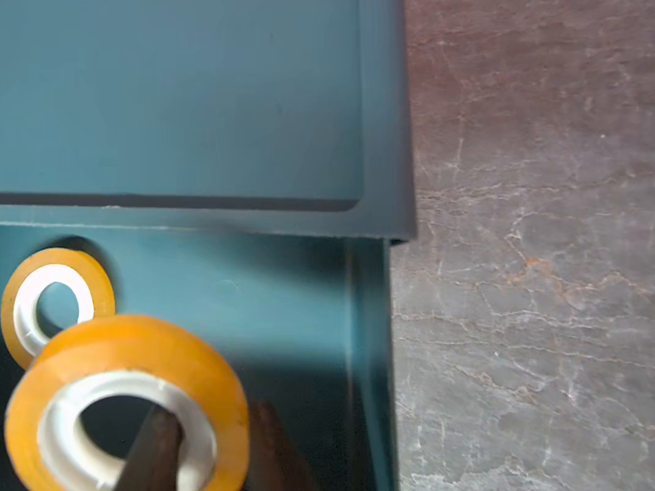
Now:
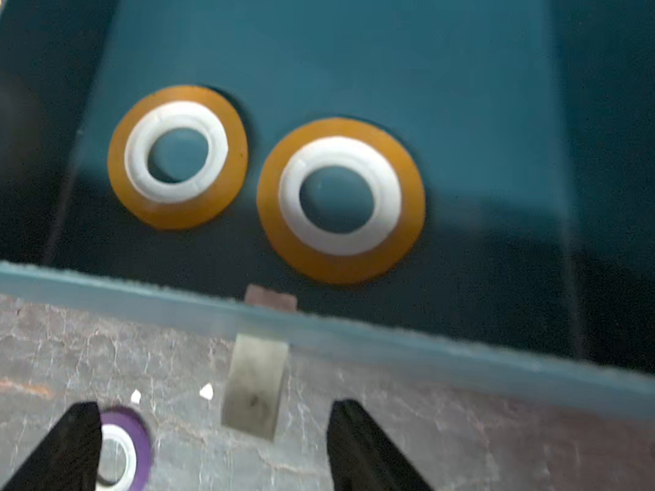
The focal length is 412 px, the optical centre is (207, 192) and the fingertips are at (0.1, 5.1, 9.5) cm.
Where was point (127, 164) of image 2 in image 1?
[16, 324]
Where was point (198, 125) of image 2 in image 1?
[67, 285]
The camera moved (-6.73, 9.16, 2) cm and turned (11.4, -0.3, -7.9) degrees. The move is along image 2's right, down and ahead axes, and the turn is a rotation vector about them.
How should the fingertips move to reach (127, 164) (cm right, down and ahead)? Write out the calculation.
Same point in image 1: (16, 324)
Lens distortion: small
Corrected for the turn = (16, 324) rotated by (-11.4, 0.3, 7.9) degrees = (-21, 390)
Disparity in y = 390 - 164 = 226 px
Pixels from centre = 390 - 192 = 198 px
Depth = (focal length · move down - pixels from centre · move ahead) / disparity = (412 · 9.16 - 198 · 2) / 226 = (3773.92 - 396) / 226 = 3377.92 / 226 = 14.9 cm
Right of the camera = (x - centre x) · depth / focal length = (127 - 207) · 14.9 / 412 = -2.9 cm
Down from the camera = (y - centre y) · depth / focal length = (164 - 192) · 14.9 / 412 = -1.0 cm
Offset = (right, down, depth) - fingertips = (-2.9, -1.0, 14.9) - (0.1, 5.1, 9.5) = (-3.0, -6.1, 5.4) cm
Between the fingers? no
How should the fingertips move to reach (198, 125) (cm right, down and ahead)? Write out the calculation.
Same point in image 1: (67, 285)
Lens distortion: small
Corrected for the turn = (67, 285) rotated by (-11.4, 0.3, 7.9) degrees = (43, 354)
Disparity in y = 354 - 125 = 229 px
Pixels from centre = 354 - 192 = 162 px
Depth = (focal length · move down - pixels from centre · move ahead) / disparity = (412 · 9.16 - 162 · 2) / 229 = (3773.92 - 324) / 229 = 3449.92 / 229 = 15.1 cm
Right of the camera ≈ -0.3 cm
Down from the camera ≈ -2.3 cm
Offset = (right, down, depth) - fingertips = (-0.3, -2.3, 15.1) - (0.1, 5.1, 9.5) = (-0.4, -7.4, 5.6) cm
Between the fingers? no
